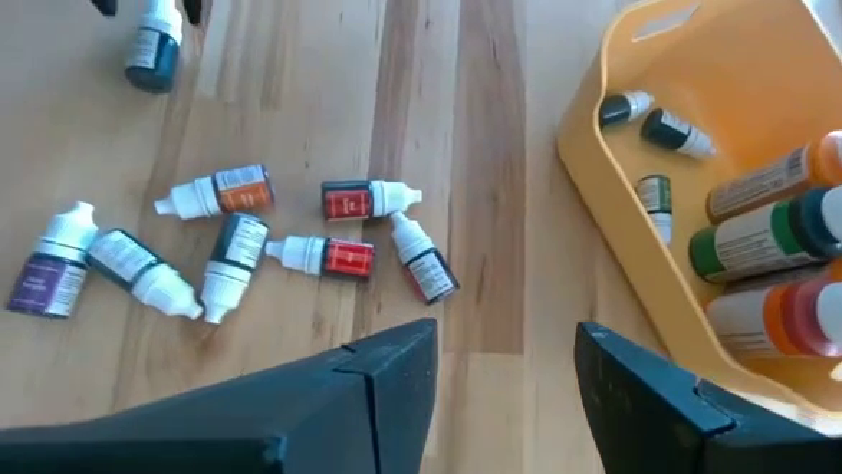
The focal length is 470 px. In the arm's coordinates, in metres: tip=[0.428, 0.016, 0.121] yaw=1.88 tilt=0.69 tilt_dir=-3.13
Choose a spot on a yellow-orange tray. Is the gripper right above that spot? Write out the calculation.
Yellow-orange tray: at (602, 173)
Going straight down, the gripper lands at: (429, 372)
Offset right in the picture ≈ 0.079 m
Offset up in the picture ≈ 0.097 m
Picture right, in the arm's axes = (cos(yaw), sin(yaw)) = (cos(1.88), sin(1.88)) = (-0.304, 0.953)
Picture up, in the arm's axes = (-sin(yaw), cos(yaw)) = (-0.953, -0.304)
Move = offset right · picture right + offset up · picture up = 0.079 · (-0.304, 0.953) + 0.097 · (-0.953, -0.304) = (-0.116, 0.046) m
Target = tip + move = (0.428, 0.016) + (-0.116, 0.046) = (0.312, 0.062) m
Distance to move = √((-0.116)² + 0.046²) = 0.125 m
Lined up (within 0.02 m)? 0.125 ≥ 0.02, so no
